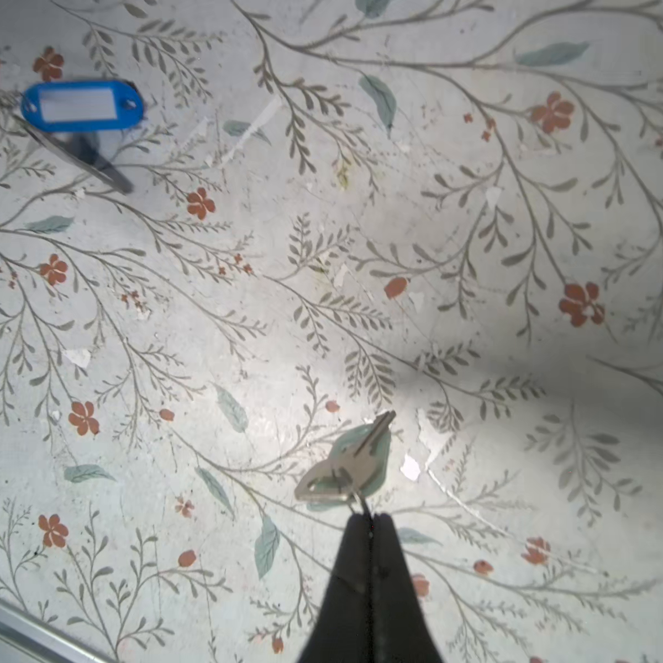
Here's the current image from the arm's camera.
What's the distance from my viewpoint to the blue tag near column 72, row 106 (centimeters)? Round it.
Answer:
17 cm
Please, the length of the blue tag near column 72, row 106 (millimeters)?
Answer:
55 mm
